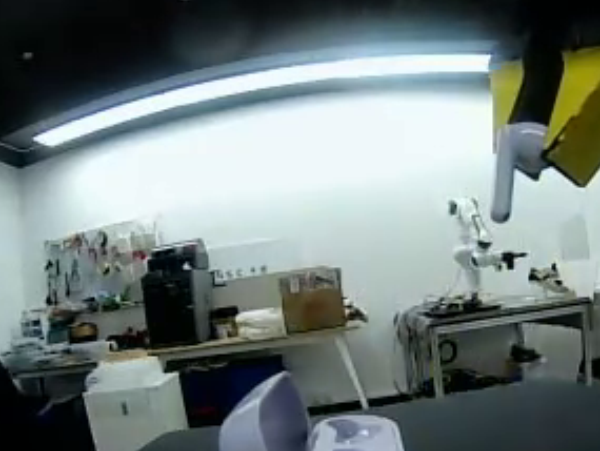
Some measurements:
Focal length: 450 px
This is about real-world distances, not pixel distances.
Input: How far off is point (140, 178) from point (485, 148)?
Output: 2.68m
Input: How far is point (140, 178) from where the picture was taken?
Output: 3.43m
Input: need distance point (127, 81) to point (413, 121)
Output: 2.23m
Input: What depth would a depth sensor at the camera report for point (118, 237)?
Output: 3.32m
Input: Point (127, 81) — depth?
Output: 3.21m
